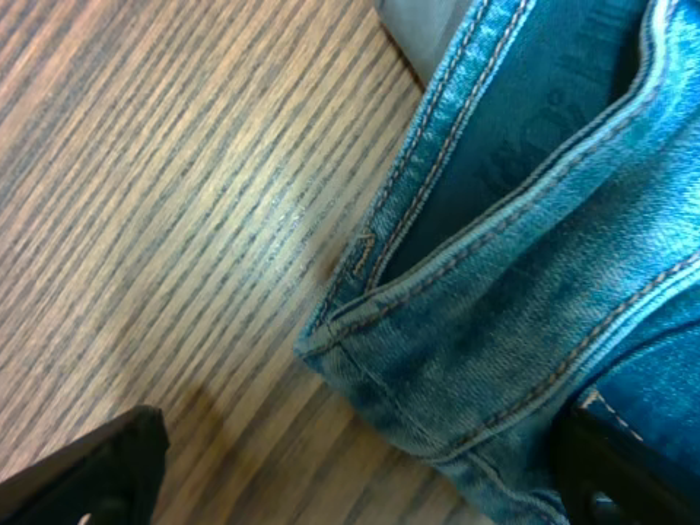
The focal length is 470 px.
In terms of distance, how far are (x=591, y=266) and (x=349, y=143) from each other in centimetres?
6.2

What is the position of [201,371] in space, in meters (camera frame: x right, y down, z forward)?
(-0.036, 0.026, 0.115)

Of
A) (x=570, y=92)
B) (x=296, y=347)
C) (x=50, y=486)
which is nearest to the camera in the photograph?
(x=50, y=486)

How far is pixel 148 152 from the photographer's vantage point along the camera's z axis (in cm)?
11.5

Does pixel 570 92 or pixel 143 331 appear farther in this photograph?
pixel 143 331

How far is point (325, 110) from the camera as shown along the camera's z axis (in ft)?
0.371

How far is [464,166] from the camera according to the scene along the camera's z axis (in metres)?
0.090

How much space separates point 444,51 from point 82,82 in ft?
0.286

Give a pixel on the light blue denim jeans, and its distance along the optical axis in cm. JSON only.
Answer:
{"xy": [582, 292], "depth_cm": 7.5}

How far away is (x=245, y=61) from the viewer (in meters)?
0.114

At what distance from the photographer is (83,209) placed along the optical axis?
0.381 feet

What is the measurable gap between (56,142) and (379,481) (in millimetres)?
114

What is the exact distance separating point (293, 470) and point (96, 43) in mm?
114

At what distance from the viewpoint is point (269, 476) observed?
0.114 m

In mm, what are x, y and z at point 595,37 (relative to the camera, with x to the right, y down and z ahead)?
(43, -40, 82)

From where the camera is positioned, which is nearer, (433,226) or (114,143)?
(433,226)

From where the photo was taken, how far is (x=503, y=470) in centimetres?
8.8

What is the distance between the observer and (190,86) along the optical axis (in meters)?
0.115
